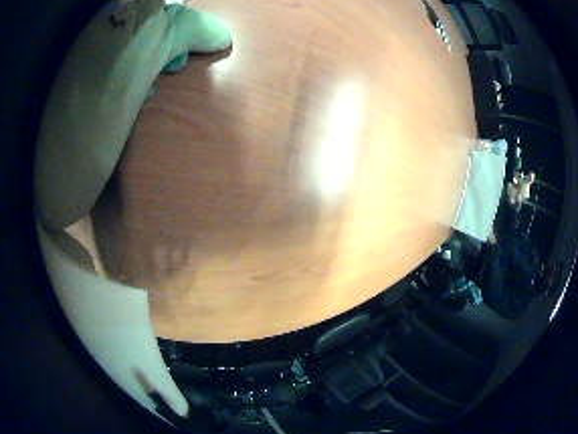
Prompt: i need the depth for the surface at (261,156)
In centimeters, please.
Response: 9.0cm.

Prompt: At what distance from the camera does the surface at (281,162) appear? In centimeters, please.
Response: 9.6cm.

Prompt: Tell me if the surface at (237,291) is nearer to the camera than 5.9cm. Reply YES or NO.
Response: NO.

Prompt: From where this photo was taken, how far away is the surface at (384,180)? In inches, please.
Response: 5.4in.

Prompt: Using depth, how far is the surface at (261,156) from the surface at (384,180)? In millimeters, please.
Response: 129mm.

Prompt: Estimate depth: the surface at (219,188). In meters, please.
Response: 0.090m.

